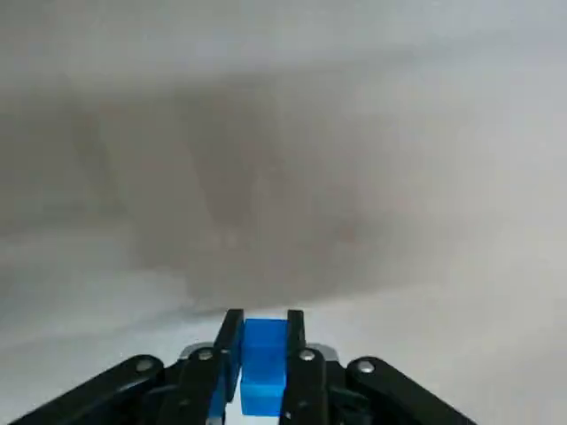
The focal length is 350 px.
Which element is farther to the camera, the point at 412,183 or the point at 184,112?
the point at 412,183

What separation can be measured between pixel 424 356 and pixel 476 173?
0.124 m

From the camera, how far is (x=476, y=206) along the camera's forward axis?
0.195 m

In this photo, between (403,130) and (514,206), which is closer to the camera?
(403,130)

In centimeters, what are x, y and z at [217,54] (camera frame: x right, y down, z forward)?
(-3.0, -7.2, 15.2)

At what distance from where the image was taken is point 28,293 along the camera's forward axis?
17.6 centimetres

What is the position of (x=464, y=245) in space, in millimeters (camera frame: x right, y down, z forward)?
(106, 17, 203)

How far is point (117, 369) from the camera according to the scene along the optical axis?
0.334ft

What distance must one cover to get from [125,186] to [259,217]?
0.067 metres

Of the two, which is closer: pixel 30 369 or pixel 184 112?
pixel 184 112

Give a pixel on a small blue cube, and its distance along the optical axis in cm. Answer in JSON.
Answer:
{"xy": [264, 363], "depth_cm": 13.1}

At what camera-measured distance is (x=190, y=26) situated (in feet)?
0.480

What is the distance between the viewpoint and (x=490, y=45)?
16.5cm

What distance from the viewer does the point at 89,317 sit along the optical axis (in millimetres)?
185

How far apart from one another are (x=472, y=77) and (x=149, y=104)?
15.6cm

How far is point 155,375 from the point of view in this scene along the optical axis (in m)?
0.102

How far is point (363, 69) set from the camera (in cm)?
16.2

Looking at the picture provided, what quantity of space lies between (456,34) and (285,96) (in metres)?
0.086
